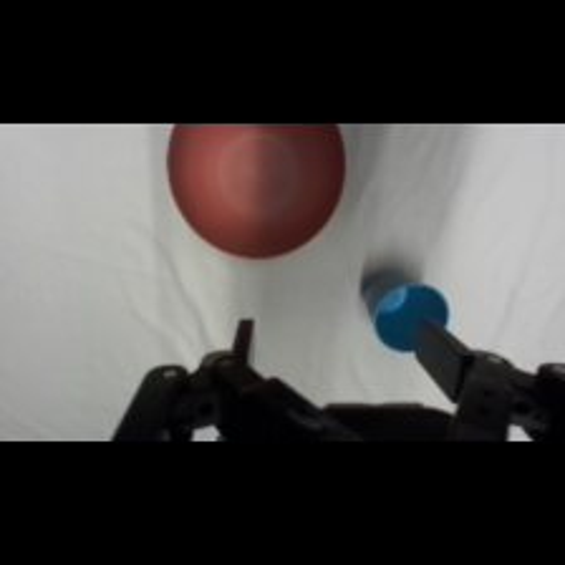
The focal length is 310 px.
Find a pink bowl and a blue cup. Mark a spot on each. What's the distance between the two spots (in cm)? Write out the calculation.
Pink bowl: at (256, 185), depth ≈ 36.0 cm
Blue cup: at (407, 314), depth ≈ 38.5 cm
Difference across the image ≈ 24.4 cm
Depth difference = 38.5 - 36.0 = 2.5 cm
Total distance = sqrt(difference across the image^2 + depth difference^2) = sqrt(24.4^2 + 2.5^2) = 24.5 cm
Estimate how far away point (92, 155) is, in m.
0.353
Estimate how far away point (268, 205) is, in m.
0.367
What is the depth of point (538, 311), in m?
0.413
